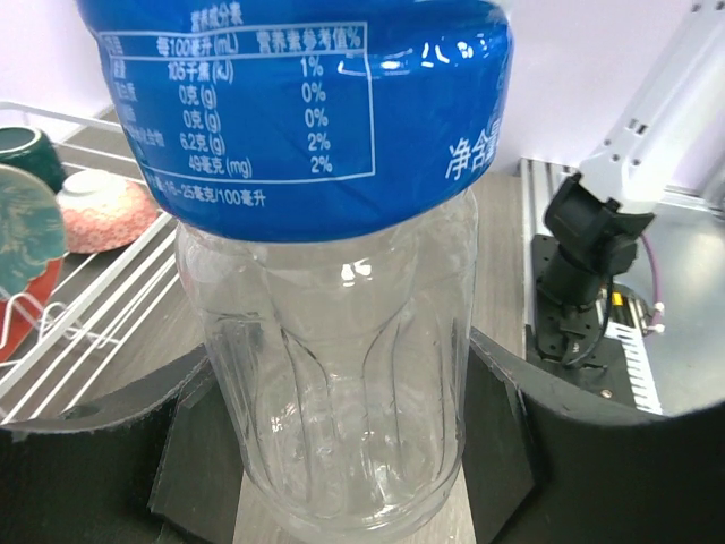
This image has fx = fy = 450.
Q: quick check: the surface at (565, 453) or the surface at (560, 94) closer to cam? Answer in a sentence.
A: The surface at (565, 453) is nearer.
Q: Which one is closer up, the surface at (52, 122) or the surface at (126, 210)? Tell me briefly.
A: The surface at (126, 210), I think.
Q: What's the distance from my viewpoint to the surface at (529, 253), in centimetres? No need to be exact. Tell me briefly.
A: Somewhere near 58 cm.
